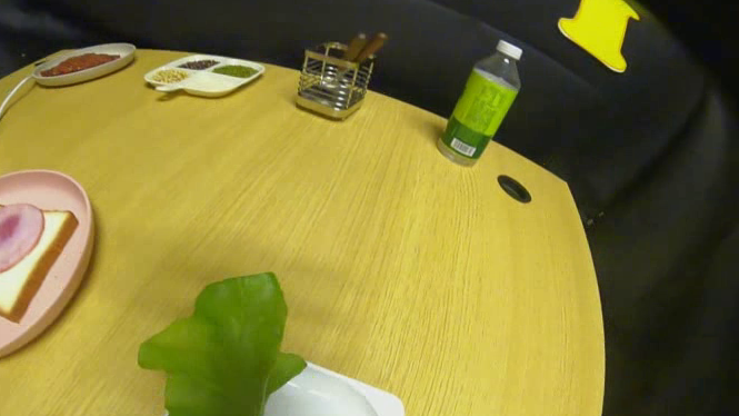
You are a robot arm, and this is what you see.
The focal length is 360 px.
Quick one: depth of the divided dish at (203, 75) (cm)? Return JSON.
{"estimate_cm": 47.8}
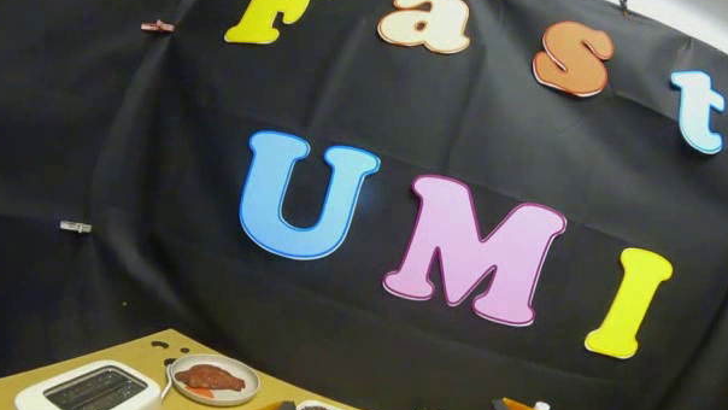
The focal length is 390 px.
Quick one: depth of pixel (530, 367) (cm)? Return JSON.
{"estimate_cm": 75.7}
